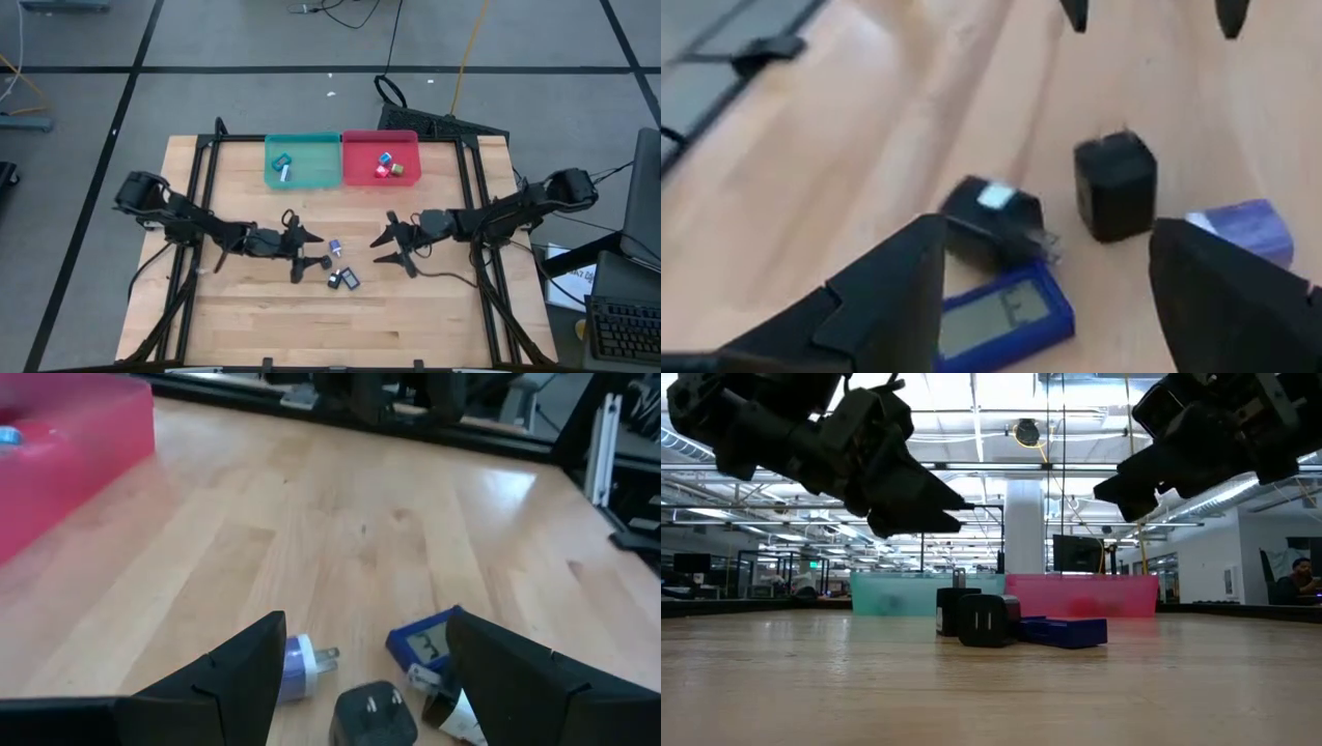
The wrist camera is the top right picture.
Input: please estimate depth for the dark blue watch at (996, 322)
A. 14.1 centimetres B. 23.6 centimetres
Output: B.
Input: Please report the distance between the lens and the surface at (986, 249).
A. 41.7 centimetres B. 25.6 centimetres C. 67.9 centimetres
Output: B.
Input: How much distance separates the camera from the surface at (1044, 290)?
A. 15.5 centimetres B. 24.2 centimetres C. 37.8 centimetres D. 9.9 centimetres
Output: B.
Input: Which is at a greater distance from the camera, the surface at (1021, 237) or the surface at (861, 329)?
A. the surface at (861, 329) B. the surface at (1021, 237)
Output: B.
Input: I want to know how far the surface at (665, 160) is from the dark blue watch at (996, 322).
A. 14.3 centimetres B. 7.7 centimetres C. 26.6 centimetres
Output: C.
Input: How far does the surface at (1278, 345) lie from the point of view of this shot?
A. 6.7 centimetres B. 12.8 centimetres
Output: A.
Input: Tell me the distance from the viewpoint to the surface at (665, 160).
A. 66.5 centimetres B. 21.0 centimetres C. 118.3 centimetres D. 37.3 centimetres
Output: D.
